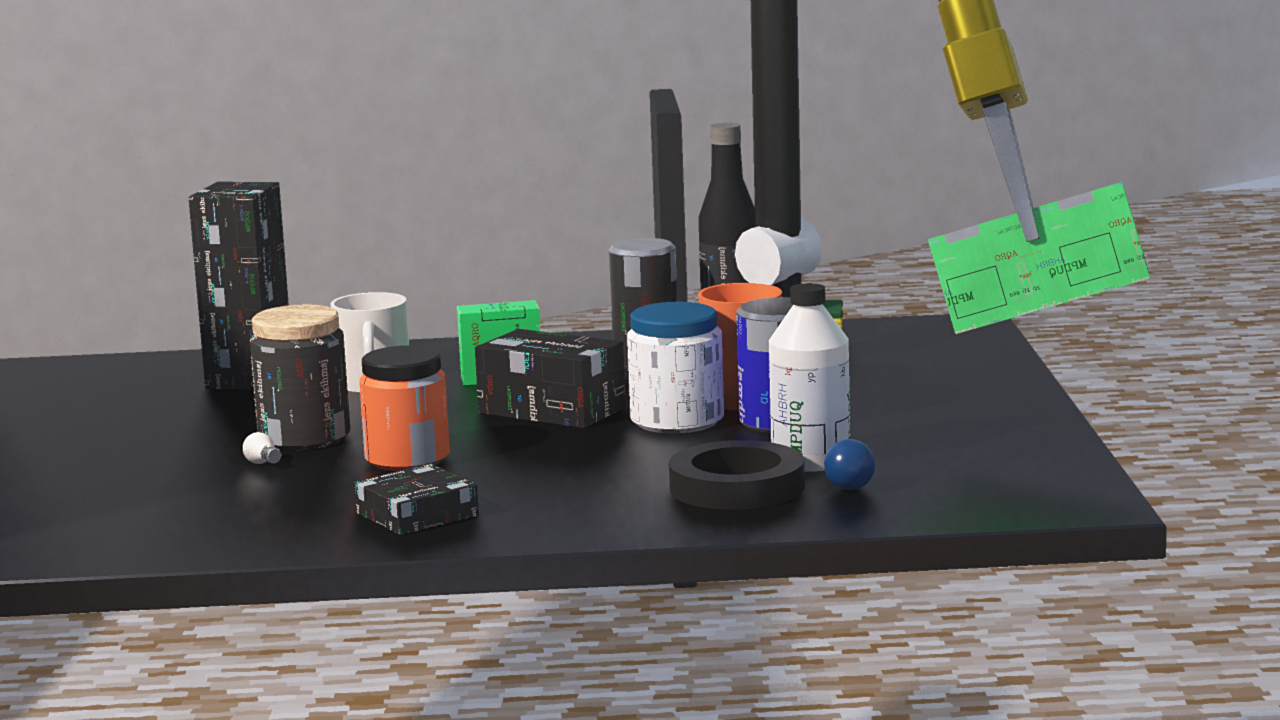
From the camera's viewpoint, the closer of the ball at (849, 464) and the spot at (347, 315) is the ball at (849, 464).
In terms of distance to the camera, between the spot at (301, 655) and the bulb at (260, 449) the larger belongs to the spot at (301, 655).
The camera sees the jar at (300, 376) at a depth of 2.2 metres.
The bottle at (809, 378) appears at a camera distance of 2.1 metres.
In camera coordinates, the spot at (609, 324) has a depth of 5.8 metres.
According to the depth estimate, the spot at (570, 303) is 6.0 metres from the camera.
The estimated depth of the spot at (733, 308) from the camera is 2.3 metres.
